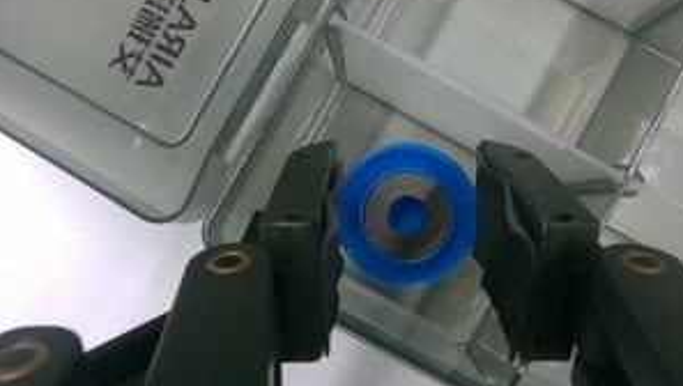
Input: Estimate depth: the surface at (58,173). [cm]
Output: That's 14.1 centimetres.
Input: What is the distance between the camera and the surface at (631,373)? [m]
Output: 0.058 metres, roughly.
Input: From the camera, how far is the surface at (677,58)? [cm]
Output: Roughly 12.9 centimetres.
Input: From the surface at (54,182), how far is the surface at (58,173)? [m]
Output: Approximately 0.003 metres.
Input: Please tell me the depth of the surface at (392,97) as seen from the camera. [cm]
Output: Depth: 12.4 centimetres.
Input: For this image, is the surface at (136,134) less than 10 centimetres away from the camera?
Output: No.
